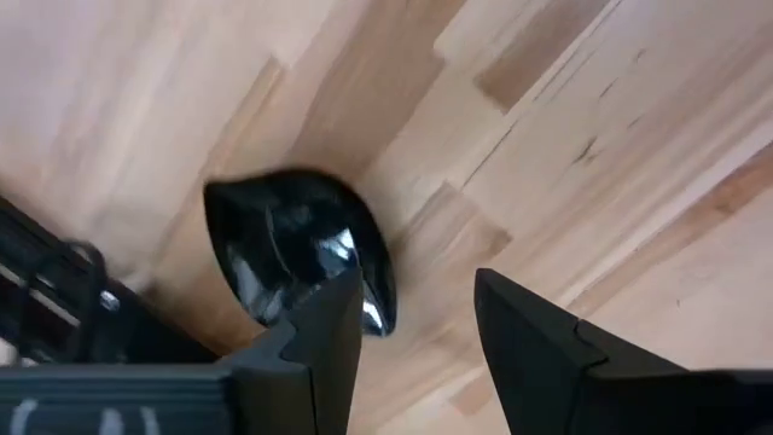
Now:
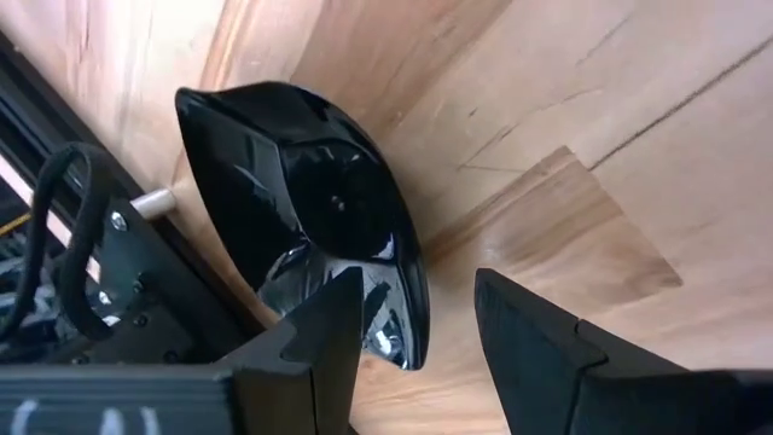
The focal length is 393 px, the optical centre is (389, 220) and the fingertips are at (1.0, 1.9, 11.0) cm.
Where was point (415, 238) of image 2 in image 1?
[380, 245]
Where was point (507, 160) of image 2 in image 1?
[415, 201]
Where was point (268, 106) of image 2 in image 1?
[281, 186]
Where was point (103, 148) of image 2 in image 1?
[83, 246]
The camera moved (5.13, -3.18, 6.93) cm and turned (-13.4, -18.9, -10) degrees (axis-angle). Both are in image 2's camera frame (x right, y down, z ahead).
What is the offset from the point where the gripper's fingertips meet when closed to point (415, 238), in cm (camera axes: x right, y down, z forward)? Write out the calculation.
Match in image 1: (380, 245)
Lens distortion: small
Corrected for the turn = (380, 245) rotated by (13.4, 18.9, 10) degrees = (518, 161)
Parallax in x = 518 - 415 = 103 px
Pixels from centre = 518 - 389 = 129 px
Depth = (focal length * move right - pixels from centre * move ahead) / parallax = (393 * 5.13 - 129 * 6.93) / 103 = (2016.09 - 893.97) / 103 = 1122.12 / 103 = 10.9 cm
Right of the camera = (x - centre x) * depth / focal length = (415 - 389) * 10.9 / 393 = 0.7 cm
Down from the camera = (y - centre y) * depth / focal length = (238 - 220) * 10.9 / 393 = 0.5 cm
From the fingertips = (right, down, depth) - fingertips = (0.7, 0.5, 10.9) - (1.0, 1.9, 11.0) = (-0.3, -1.4, -0.1) cm
Between the fingers? maybe
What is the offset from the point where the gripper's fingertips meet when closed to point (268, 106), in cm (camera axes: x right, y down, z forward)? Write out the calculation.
Match in image 1: (281, 186)
Lens distortion: small
Corrected for the turn = (281, 186) rotated by (13.4, 18.9, 10) degrees = (427, 84)
Parallax in x = 427 - 268 = 159 px
Pixels from centre = 427 - 389 = 38 px
Depth = (focal length * move right - pixels from centre * move ahead) / parallax = (393 * 5.13 - 38 * 6.93) / 159 = (2016.09 - 263.34) / 159 = 1752.75 / 159 = 11.0 cm
Right of the camera = (x - centre x) * depth / focal length = (268 - 389) * 11.0 / 393 = -3.4 cm
Down from the camera = (y - centre y) * depth / focal length = (106 - 220) * 11.0 / 393 = -3.2 cm
From the fingertips = (right, down, depth) - fingertips = (-3.4, -3.2, 11.0) - (1.0, 1.9, 11.0) = (-4.4, -5.1, 0.0) cm
Between the fingers? no
